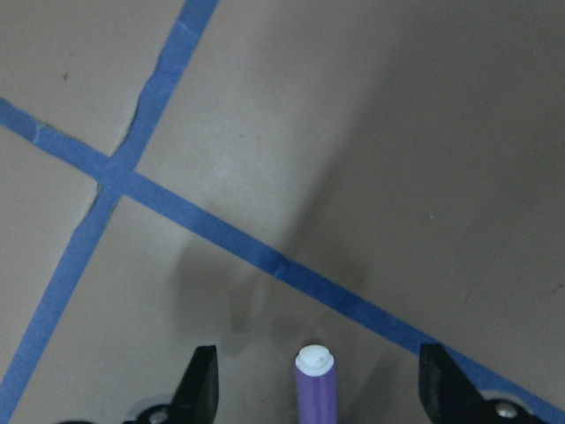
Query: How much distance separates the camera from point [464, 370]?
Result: It's 17.1 centimeters away.
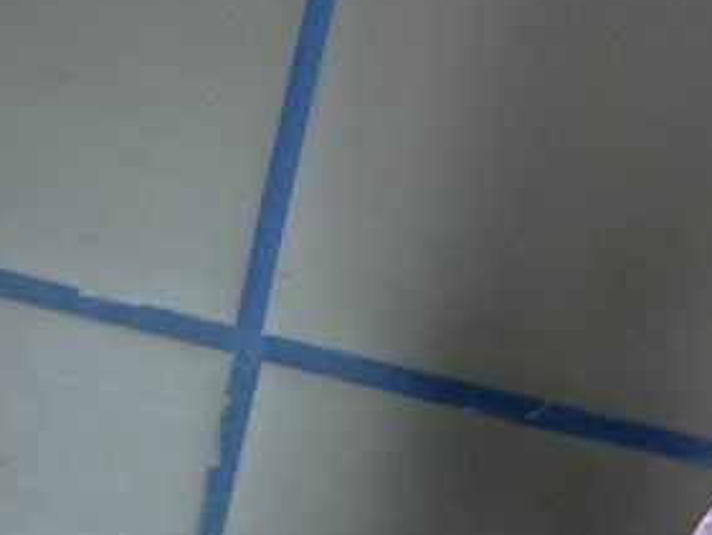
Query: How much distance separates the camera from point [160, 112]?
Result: It's 42.0 centimeters away.
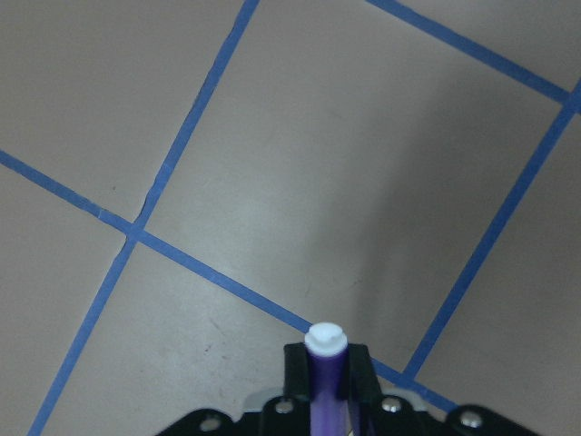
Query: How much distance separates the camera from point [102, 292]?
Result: It's 33.9 centimeters away.
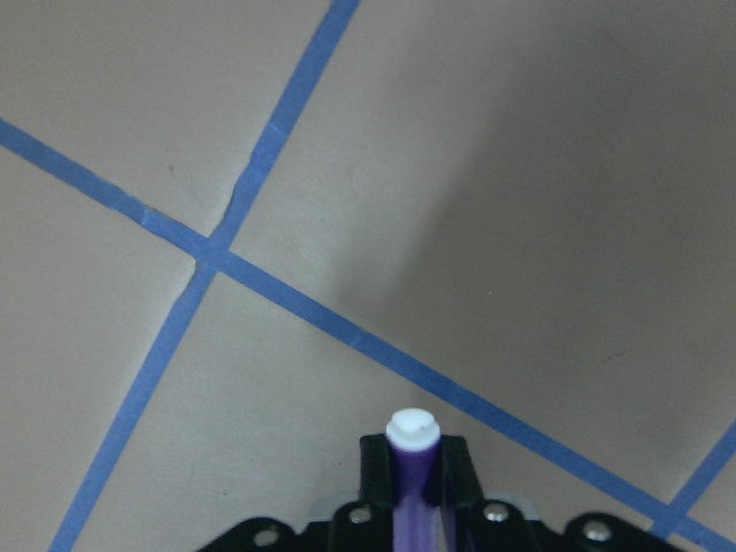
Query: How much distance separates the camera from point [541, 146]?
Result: It's 21.5 centimeters away.
